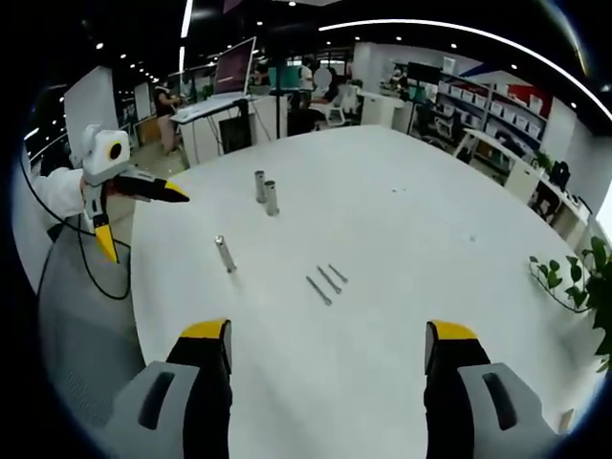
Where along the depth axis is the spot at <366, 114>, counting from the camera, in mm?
about 3199 millimeters
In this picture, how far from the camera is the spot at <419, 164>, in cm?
about 60.4 centimeters
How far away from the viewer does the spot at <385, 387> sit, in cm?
about 17.1 centimeters
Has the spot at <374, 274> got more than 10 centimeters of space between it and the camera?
yes
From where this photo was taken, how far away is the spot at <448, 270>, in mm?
about 293 millimeters
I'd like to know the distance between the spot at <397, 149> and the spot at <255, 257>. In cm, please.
about 66.8 centimeters
